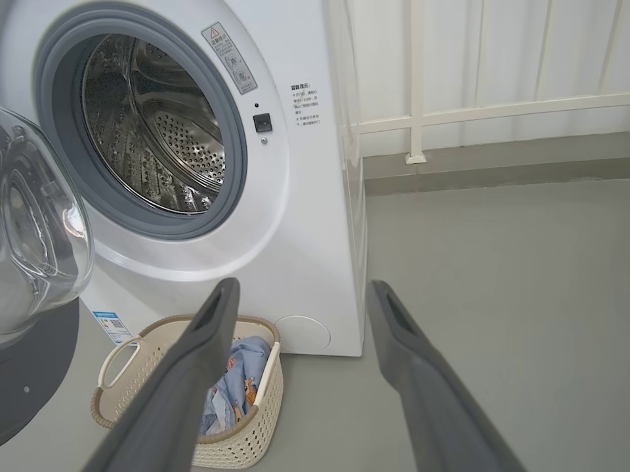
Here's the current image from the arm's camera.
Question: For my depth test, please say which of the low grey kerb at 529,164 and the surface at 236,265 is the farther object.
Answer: the low grey kerb at 529,164

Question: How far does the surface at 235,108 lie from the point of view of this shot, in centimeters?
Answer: 40.3cm or so.

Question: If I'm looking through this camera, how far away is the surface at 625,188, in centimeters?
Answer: Somewhere near 99.7cm.

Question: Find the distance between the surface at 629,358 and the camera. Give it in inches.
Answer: Roughly 21.6in from the viewpoint.

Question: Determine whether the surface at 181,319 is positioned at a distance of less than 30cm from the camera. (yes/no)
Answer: No

